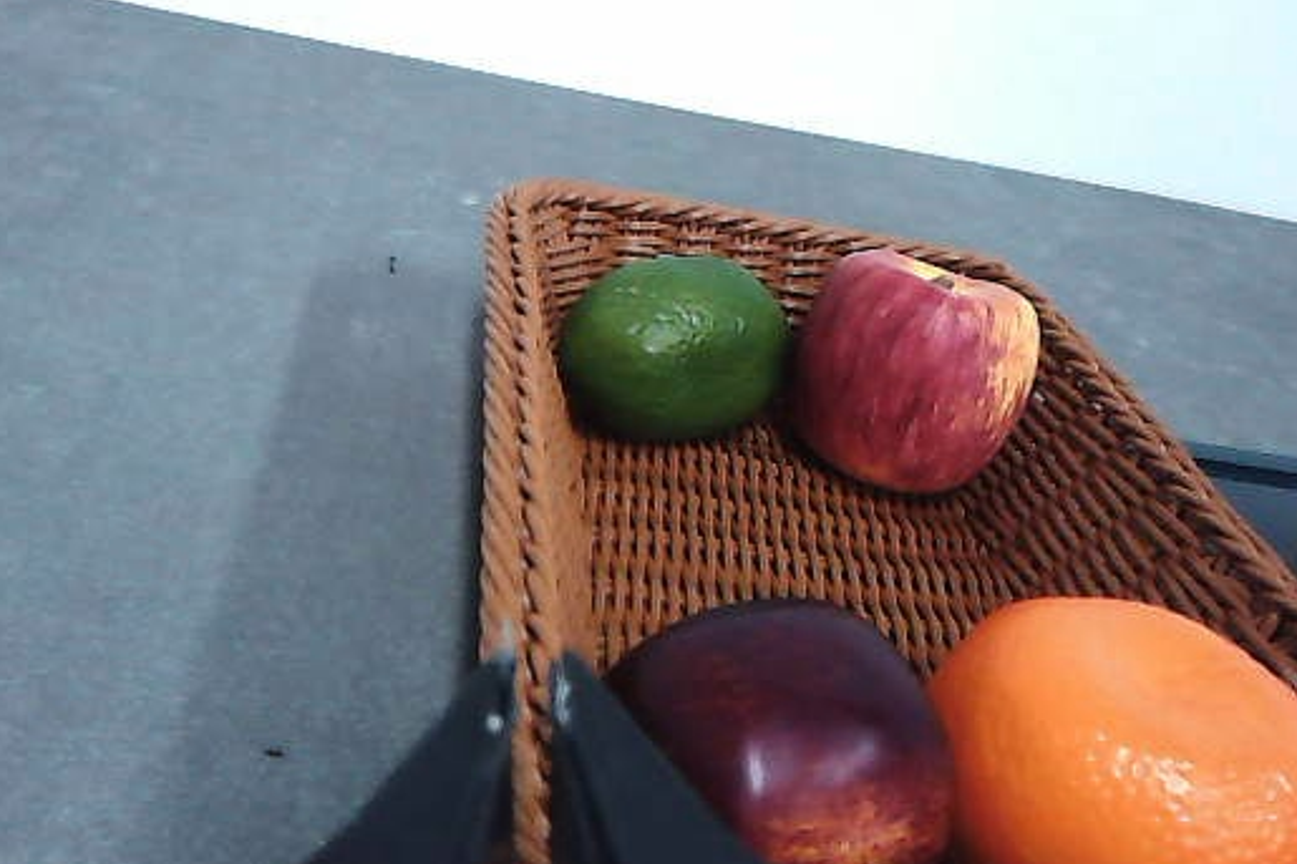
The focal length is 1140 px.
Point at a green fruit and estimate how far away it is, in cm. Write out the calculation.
Location: (676, 343)
Opposite edges: (674, 255), (674, 439)
Size in pixels = 439 - 255 = 184 px
True size ≈ 5.7 cm
Distance from the camera = focal length * true size / size in pixels = 1140 * 5.7 / 184 = 35.3 cm
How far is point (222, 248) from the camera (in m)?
0.449
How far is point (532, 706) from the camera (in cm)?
19.5
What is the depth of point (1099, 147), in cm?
73.9
